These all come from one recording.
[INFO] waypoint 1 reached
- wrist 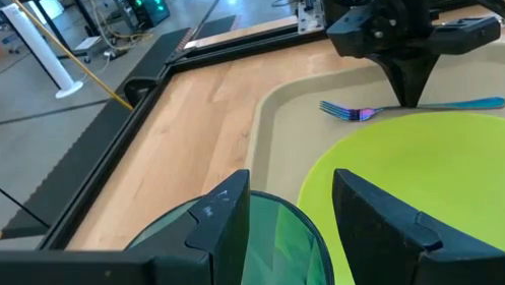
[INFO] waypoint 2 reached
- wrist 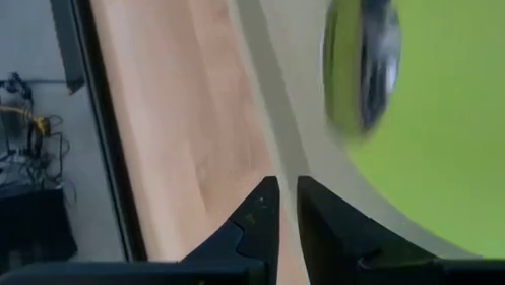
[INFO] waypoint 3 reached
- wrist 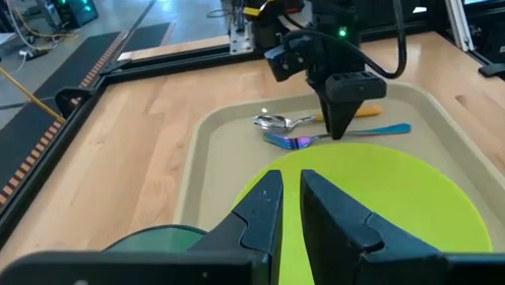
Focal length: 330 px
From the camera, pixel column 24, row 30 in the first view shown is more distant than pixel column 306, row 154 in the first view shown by 282.6 centimetres.
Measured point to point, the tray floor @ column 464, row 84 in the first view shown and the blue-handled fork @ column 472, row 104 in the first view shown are 4.6 centimetres apart.
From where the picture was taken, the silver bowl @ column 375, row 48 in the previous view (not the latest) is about 22.0 centimetres away.
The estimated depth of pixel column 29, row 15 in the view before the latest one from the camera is 233.4 centimetres.
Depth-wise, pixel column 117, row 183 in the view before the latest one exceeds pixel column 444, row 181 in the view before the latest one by 19.1 centimetres.
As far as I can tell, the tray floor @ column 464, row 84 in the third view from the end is 39.5 centimetres from the camera.
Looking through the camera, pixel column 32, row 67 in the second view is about 237.3 centimetres away.
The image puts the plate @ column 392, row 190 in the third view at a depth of 37.0 centimetres.
